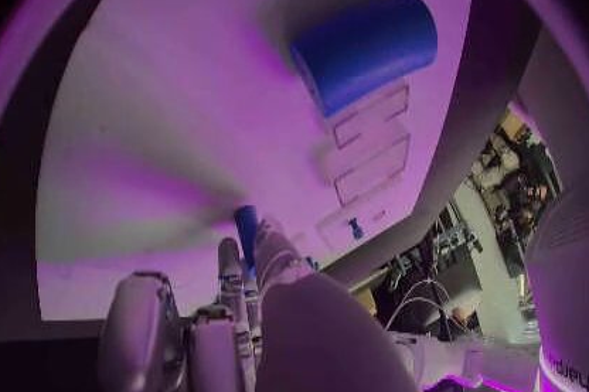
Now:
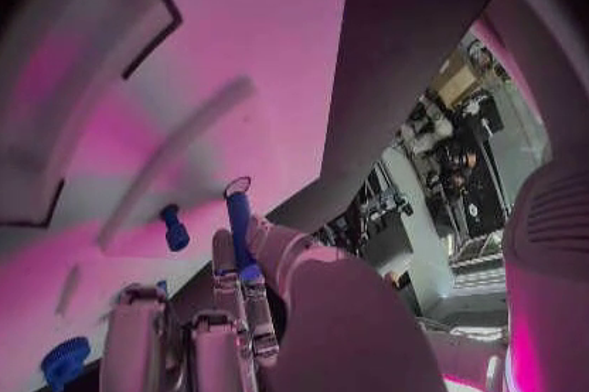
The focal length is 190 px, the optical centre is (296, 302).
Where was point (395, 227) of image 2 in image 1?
[465, 262]
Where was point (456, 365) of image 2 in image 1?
[510, 377]
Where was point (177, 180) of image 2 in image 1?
[361, 208]
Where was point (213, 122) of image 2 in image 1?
[381, 188]
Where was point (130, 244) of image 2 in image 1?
[326, 231]
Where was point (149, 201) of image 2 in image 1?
[347, 213]
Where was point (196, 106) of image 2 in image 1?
[380, 182]
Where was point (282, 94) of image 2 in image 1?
[405, 177]
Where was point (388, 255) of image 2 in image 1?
[457, 290]
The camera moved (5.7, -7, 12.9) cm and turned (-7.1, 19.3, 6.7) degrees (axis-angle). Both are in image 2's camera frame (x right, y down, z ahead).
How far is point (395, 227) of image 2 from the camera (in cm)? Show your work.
Same point in image 1: (465, 262)
Lens distortion: too large to triangulate
Depth ≈ 143.0 cm
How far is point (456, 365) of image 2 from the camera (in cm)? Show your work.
Same point in image 1: (510, 377)
Lens distortion: too large to triangulate
Depth ≈ 33.5 cm
